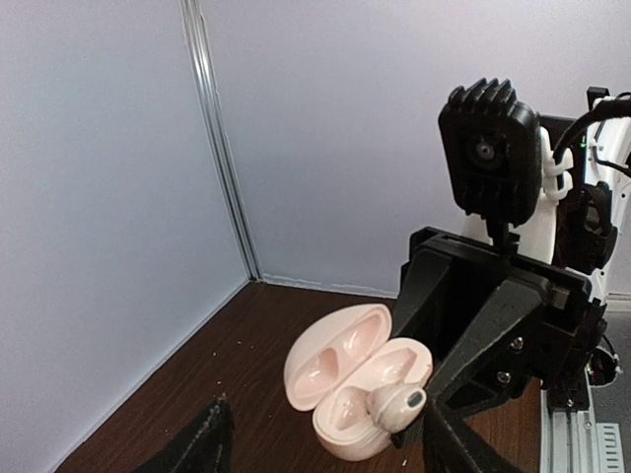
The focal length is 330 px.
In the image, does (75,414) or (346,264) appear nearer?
(75,414)

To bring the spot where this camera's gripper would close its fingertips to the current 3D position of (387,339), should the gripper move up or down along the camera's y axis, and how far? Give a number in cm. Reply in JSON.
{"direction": "up", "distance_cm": 1.8}

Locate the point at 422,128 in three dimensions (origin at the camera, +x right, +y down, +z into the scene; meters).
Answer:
(0.184, -0.222, 0.579)

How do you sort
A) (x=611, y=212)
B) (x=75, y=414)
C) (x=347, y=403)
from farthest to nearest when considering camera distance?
(x=75, y=414)
(x=611, y=212)
(x=347, y=403)

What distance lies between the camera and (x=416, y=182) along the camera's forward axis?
0.633 meters

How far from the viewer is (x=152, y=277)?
2.102 feet

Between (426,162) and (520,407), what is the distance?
46.3 cm

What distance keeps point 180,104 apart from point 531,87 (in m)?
0.732

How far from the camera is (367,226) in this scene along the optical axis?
72.7cm

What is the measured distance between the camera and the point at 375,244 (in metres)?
0.738

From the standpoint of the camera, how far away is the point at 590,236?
19.5 centimetres

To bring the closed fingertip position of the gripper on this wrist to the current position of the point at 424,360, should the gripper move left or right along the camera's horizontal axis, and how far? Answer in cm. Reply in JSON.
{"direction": "right", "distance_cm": 3.3}

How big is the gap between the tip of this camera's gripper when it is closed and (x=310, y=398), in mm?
10

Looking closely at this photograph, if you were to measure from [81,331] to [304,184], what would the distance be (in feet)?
1.853

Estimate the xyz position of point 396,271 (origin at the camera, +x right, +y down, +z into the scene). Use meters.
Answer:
(0.165, 0.056, 0.744)

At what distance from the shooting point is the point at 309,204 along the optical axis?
76.7 centimetres

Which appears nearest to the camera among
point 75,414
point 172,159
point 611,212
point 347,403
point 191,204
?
point 347,403

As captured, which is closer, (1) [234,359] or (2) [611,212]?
(2) [611,212]

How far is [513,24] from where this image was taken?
416 millimetres

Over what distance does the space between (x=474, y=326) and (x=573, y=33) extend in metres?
0.594

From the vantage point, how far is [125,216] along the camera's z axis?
0.577 meters

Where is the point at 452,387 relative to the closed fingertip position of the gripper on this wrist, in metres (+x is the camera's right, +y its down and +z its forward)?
(0.044, -0.003, 0.012)

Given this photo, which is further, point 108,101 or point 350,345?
point 108,101

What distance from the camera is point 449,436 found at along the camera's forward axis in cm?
7.1

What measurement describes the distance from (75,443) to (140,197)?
1.682 feet

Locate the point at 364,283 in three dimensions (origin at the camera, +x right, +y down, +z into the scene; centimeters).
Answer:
(9.7, 8.9, 79.8)

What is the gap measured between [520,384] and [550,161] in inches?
4.15
